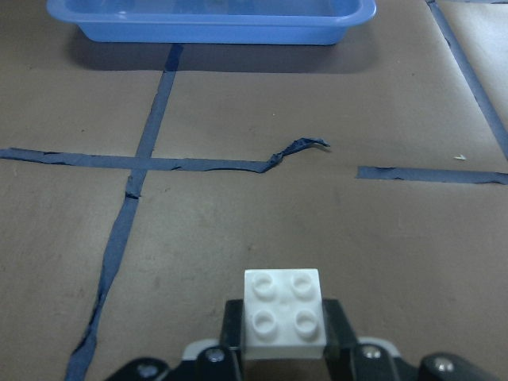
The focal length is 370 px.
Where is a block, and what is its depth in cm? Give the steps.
Pixel: (284, 325)
Opposite edges: (283, 269), (285, 358)
Size in pixels = √((285 - 283)² + (358 - 269)²) = 89 px
Physical size ≈ 3.4 cm
Depth = focal length × physical size / size in pixels = 370 × 3.4 / 89 = 14.1 cm
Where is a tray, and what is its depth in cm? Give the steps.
Pixel: (205, 21)
Opposite edges: (71, 22), (363, 22)
Size in pixels = 363 - 71 = 292 px
Physical size ≈ 21.8 cm
Depth = focal length × physical size / size in pixels = 370 × 21.8 / 292 = 27.6 cm
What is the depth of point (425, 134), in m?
0.254
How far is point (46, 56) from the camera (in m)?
0.299
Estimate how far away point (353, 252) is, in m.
0.197
